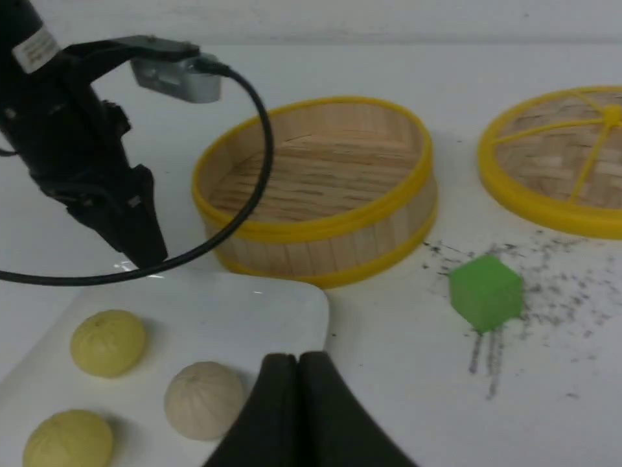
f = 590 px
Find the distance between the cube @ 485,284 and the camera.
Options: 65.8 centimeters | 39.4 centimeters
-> 39.4 centimeters
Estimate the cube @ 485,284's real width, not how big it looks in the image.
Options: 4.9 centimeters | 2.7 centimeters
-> 4.9 centimeters
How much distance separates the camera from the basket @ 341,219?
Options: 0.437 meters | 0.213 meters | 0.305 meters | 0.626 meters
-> 0.437 meters
